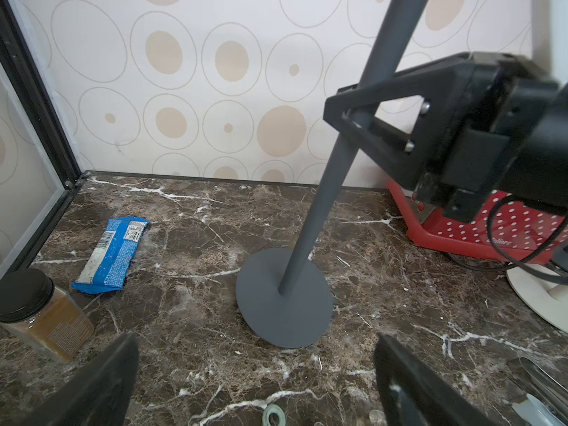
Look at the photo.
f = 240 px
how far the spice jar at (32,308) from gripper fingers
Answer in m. Roughly 0.222 m
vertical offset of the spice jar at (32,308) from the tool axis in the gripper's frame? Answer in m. 0.073 m down
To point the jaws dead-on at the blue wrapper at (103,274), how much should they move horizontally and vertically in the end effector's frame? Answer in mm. 206 mm to the left / 128 mm down
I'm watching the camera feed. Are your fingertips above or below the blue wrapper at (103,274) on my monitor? Below
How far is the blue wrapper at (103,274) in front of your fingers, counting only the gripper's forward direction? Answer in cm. Roughly 19.1 cm
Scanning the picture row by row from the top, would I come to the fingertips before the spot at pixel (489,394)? Yes
